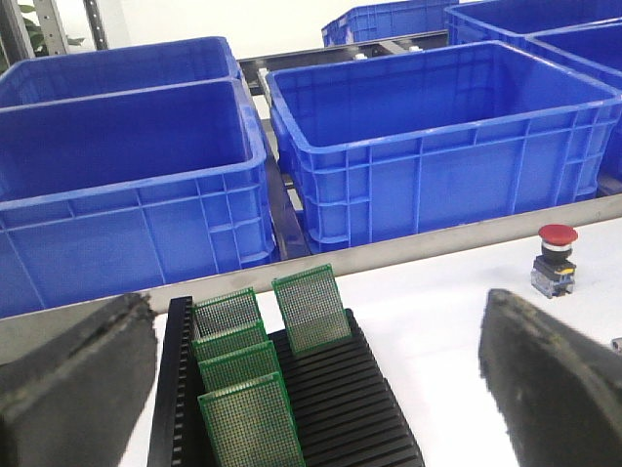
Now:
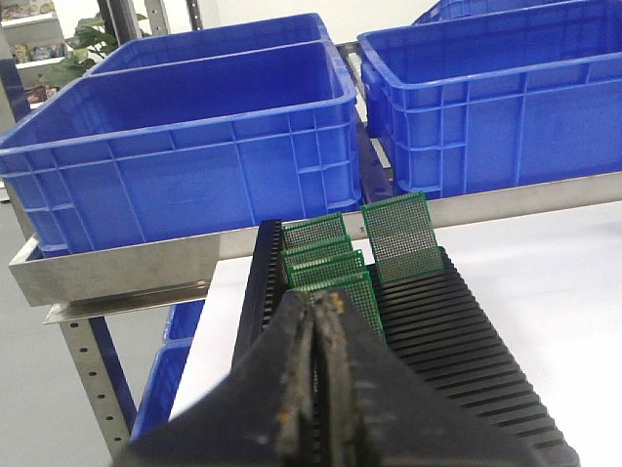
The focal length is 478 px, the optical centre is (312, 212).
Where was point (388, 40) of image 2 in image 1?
[296, 79]
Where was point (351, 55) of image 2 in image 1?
[262, 70]
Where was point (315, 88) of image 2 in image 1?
[226, 125]
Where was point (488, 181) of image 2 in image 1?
[392, 229]
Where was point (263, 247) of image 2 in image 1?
[173, 336]
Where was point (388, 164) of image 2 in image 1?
[300, 206]
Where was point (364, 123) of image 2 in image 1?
[276, 158]
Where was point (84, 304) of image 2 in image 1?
out of view
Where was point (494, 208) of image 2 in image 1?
[398, 254]
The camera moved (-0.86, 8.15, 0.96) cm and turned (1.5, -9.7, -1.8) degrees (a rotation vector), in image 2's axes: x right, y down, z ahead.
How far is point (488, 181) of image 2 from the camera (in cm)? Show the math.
Match in image 1: (392, 229)
Lens distortion: small
Corrected for the turn = (392, 229) rotated by (-1.5, 9.7, 1.8) degrees = (478, 247)
Disparity in y = 247 - 181 = 66 px
Pixels from centre = 247 - 212 = 35 px
Depth = (focal length · move down - pixels from centre · move ahead) / disparity = (478 · 8.15 - 35 · 0.96) / 66 = (3895.7 - 33.6) / 66 = 3862.1 / 66 = 58.5 cm
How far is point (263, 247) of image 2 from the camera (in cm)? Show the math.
Match in image 1: (173, 336)
Lens distortion: small
Corrected for the turn = (173, 336) rotated by (-1.5, 9.7, 1.8) degrees = (253, 342)
Disparity in y = 342 - 247 = 95 px
Pixels from centre = 342 - 212 = 130 px
Depth = (focal length · move down - pixels from centre · move ahead) / disparity = (478 · 8.15 - 130 · 0.96) / 95 = (3895.7 - 124.8) / 95 = 3770.9 / 95 = 39.7 cm
